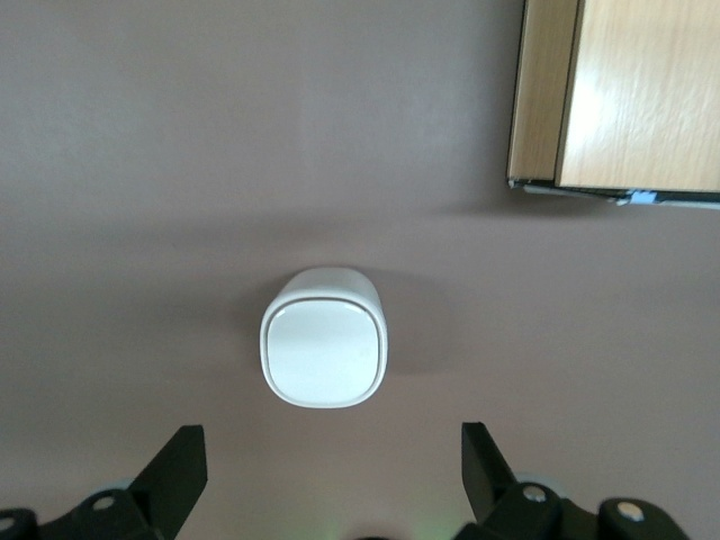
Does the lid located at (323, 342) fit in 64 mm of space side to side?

No.

